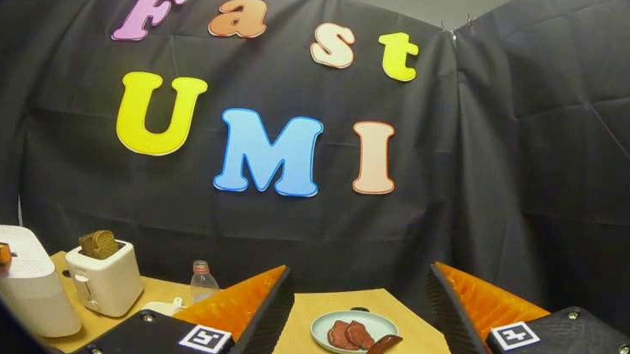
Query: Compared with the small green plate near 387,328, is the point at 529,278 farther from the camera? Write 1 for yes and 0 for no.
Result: 1
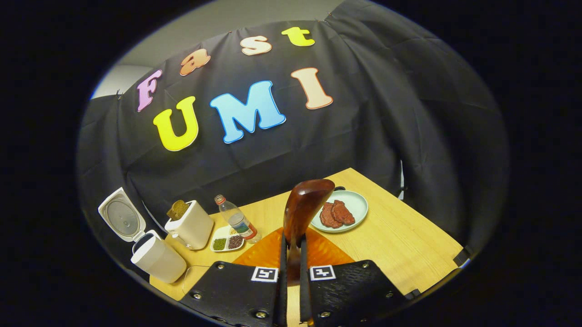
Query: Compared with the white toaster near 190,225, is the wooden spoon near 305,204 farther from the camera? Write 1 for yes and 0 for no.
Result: 0
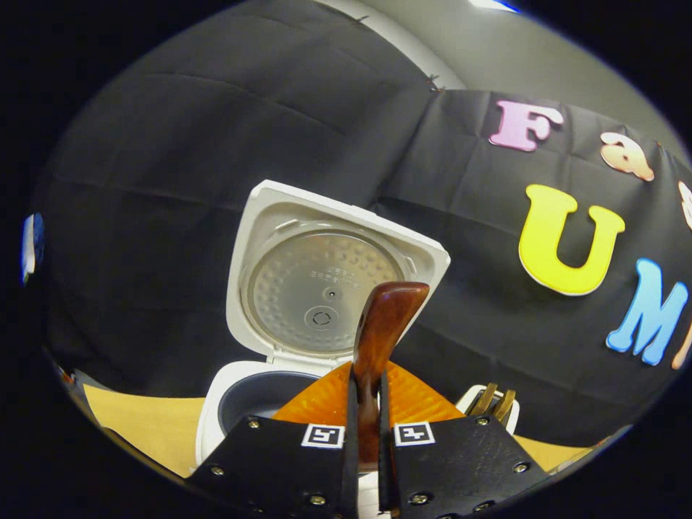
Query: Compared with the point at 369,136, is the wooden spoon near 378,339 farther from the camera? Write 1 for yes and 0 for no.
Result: 0
